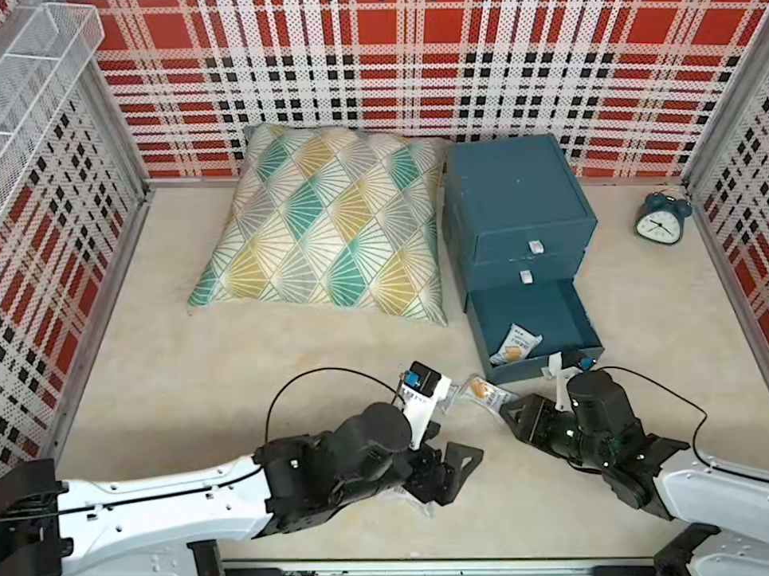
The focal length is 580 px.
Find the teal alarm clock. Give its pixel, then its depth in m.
(661, 217), 1.098 m
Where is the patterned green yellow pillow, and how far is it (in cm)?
(325, 217), 96.2 cm
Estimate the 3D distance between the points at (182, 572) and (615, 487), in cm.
48.8
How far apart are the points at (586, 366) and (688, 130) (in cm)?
64.1
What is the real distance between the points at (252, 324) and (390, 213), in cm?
31.3
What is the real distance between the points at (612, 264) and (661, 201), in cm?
14.7
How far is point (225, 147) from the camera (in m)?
1.24
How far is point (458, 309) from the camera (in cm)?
103.0
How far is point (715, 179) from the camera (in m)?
1.22
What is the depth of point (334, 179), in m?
1.01
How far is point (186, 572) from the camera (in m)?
0.62
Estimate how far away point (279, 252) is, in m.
0.95
